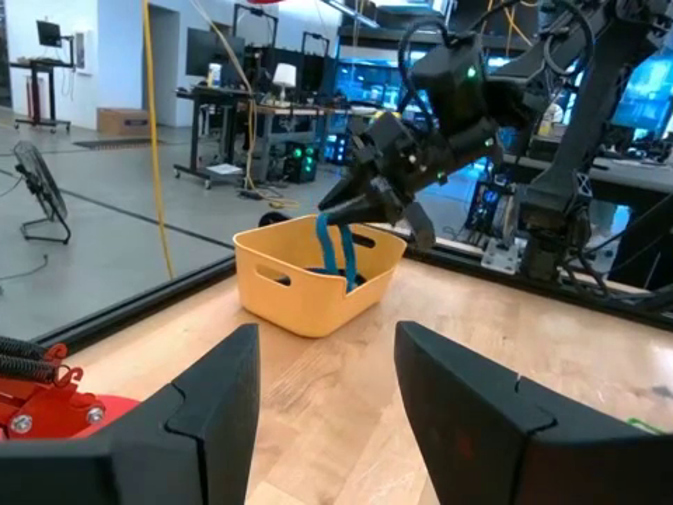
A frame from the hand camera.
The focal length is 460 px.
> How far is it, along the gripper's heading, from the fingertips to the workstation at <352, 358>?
The workstation at <352, 358> is 11.2 inches ahead.
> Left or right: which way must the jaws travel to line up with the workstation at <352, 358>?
Confirmed: right.
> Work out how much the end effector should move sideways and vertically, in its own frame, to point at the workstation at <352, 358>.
Move 2.2 inches right and 7.4 inches down.
